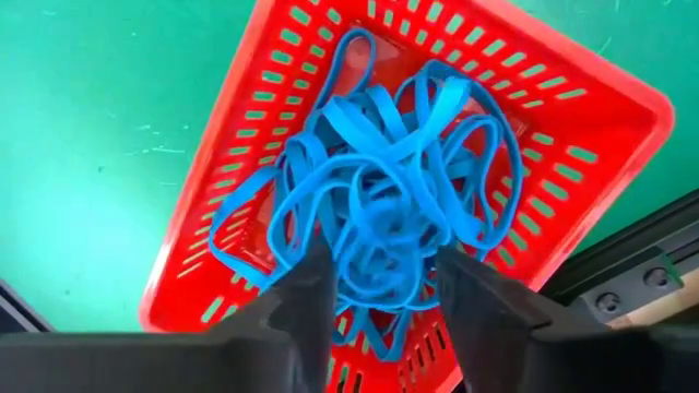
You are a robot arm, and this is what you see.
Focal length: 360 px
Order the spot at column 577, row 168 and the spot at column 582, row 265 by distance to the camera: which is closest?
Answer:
the spot at column 577, row 168
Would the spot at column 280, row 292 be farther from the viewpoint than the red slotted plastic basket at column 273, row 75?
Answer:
no
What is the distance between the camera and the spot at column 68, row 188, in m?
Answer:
0.187 meters
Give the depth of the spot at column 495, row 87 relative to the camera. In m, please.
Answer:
0.129 meters
